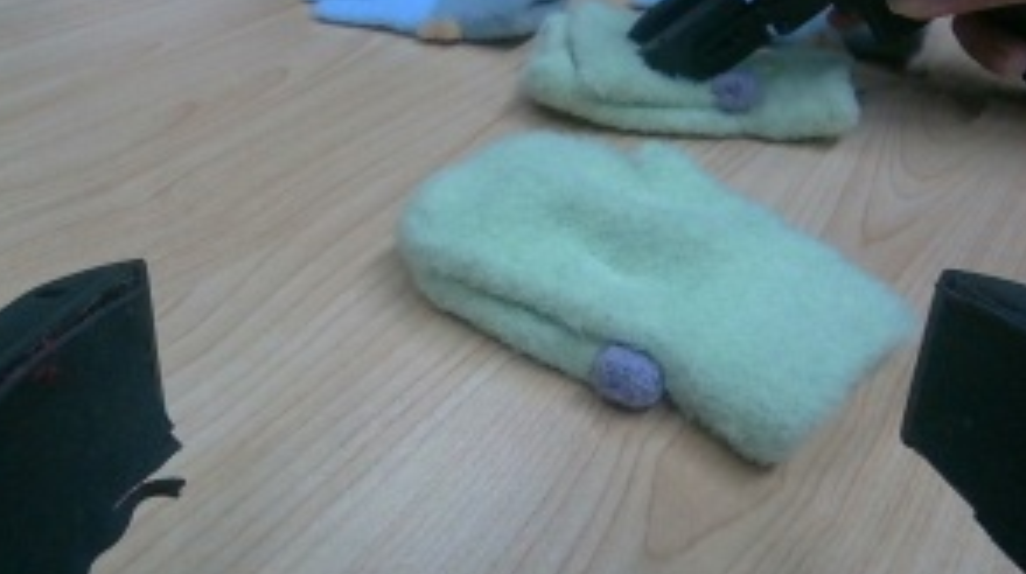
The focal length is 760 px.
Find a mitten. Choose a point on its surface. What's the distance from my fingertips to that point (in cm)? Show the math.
Where the fingertips would meet: at (527, 317), depth ≈ 11.4 cm
Mitten: at (583, 246), depth ≈ 18.1 cm
Forward = object depth - fingertip depth = 18.1 - 11.4 = 6.7 cm
Right of the fingertips ≈ 1.9 cm
Down from the fingertips ≈ -1.2 cm
Total distance = √(forward² + right² + down²) = √(6.7² + 1.9² + (-1.2)²) = 7.1 cm
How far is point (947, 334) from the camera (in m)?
0.084
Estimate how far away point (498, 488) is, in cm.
15.2
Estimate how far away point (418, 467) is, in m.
0.156
